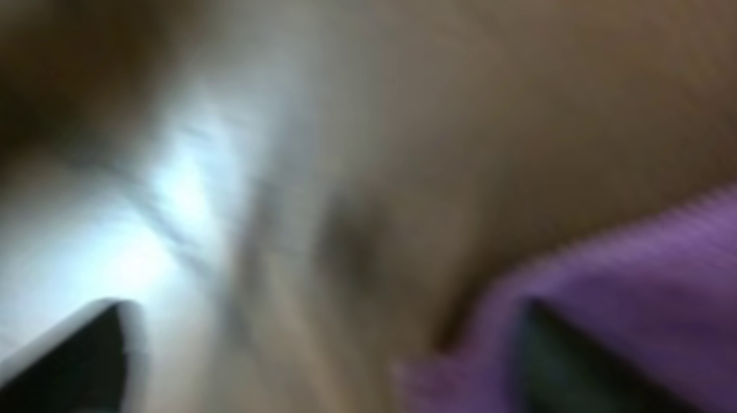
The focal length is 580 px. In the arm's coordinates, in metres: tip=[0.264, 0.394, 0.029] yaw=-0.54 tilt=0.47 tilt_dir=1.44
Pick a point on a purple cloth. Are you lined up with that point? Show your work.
Purple cloth: pixel (728, 292)
Where the gripper would land: (346, 286)
Error right in the picture ≈ 0.077 m
Error up in the picture ≈ 0.003 m
Picture right, in the arm's axes = (cos(yaw), sin(yaw)) = (cos(-0.54), sin(-0.54)) = (0.858, -0.514)
Picture up, in the arm's axes = (-sin(yaw), cos(yaw)) = (0.514, 0.858)
Move = error right · picture right + error up · picture up = 0.077 · (0.858, -0.514) + 0.003 · (0.514, 0.858) = (0.068, -0.037) m
Target = tip + move = (0.264, 0.394) + (0.068, -0.037) = (0.332, 0.357) m
Length of the move = √(0.068² + (-0.037)²) = 0.077 m
Lined up (within 0.02 m)? 0.077 ≥ 0.02, so no
